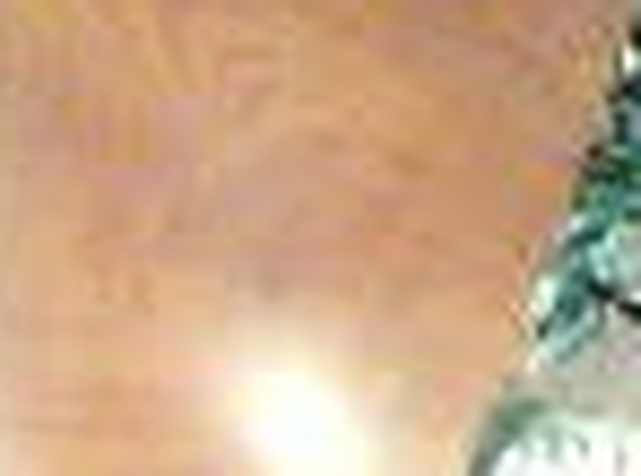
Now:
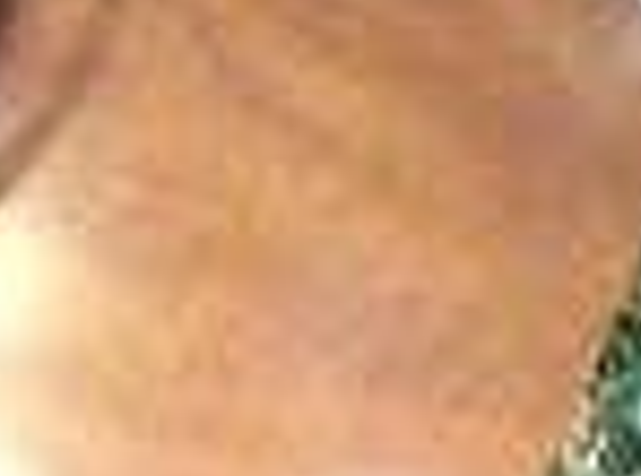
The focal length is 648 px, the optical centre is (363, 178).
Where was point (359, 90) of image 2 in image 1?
out of view
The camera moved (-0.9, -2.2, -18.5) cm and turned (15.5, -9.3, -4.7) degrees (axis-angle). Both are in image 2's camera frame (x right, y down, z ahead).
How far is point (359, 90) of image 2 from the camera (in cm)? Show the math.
Same point in image 1: out of view, so can't triangulate
Estimated depth ≈ 43.2 cm
